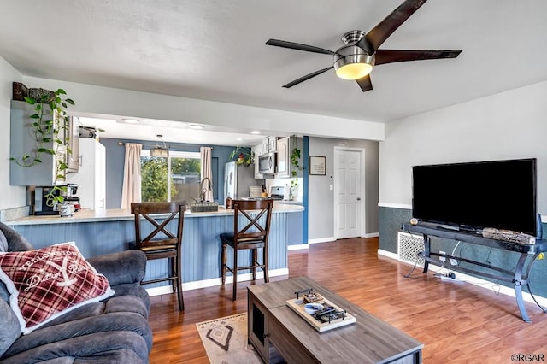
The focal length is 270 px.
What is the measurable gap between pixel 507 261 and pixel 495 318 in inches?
33.7

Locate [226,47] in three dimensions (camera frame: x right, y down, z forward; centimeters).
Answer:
(-36, -104, 211)

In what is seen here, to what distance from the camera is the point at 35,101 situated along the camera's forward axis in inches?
98.4

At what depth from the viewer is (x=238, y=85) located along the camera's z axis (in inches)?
115

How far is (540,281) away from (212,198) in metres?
6.20

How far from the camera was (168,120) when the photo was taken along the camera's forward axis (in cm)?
328

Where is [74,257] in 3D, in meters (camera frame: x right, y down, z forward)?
(-1.30, 0.49, 1.79)

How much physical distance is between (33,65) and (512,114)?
15.9ft

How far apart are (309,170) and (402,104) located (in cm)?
223

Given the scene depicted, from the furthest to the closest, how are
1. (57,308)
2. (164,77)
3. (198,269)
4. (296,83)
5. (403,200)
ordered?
1. (403,200)
2. (198,269)
3. (164,77)
4. (296,83)
5. (57,308)

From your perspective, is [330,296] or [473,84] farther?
[473,84]

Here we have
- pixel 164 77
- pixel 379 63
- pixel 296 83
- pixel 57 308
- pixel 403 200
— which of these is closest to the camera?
pixel 57 308

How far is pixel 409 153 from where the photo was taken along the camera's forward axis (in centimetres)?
423

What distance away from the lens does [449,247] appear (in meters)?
3.63

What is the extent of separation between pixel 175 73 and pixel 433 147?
3.49 metres

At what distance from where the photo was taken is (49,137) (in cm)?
258

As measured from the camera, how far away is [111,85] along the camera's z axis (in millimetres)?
2928

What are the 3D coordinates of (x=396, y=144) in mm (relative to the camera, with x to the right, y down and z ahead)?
(2009, -609, 4477)

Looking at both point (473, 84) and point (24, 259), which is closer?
point (24, 259)

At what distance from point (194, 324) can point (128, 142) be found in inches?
209

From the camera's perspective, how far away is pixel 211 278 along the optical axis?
3.29 metres

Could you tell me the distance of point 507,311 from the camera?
8.66 feet

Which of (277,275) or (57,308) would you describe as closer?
(57,308)
